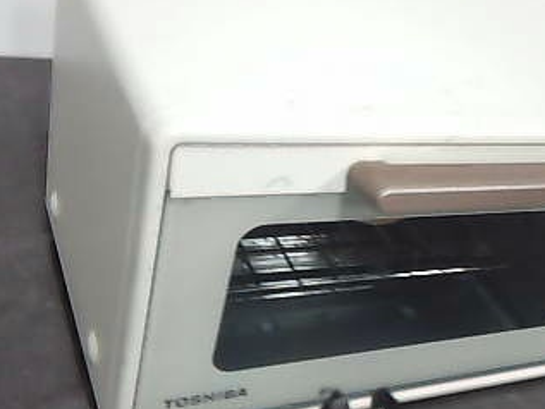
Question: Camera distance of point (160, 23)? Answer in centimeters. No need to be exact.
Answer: about 35 cm

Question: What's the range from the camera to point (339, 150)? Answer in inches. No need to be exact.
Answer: about 12 in

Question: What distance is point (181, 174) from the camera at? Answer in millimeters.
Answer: about 290 mm

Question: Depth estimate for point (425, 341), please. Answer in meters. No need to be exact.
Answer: about 0.42 m

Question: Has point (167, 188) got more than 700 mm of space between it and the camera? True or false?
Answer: false

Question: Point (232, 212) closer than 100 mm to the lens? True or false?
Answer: false

